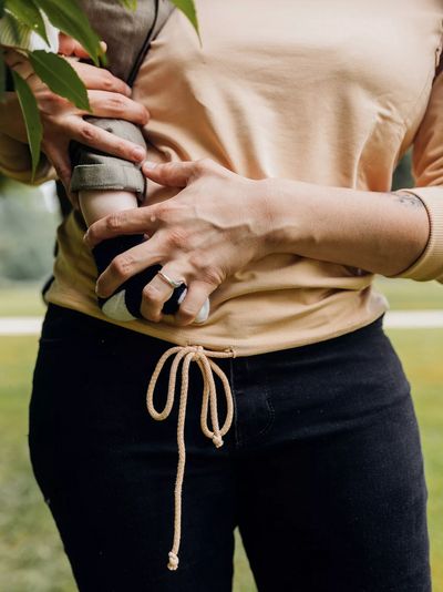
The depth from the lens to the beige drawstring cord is 73.7 cm.
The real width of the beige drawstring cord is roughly 7.3 cm.
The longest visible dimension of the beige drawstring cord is 19.5 cm.
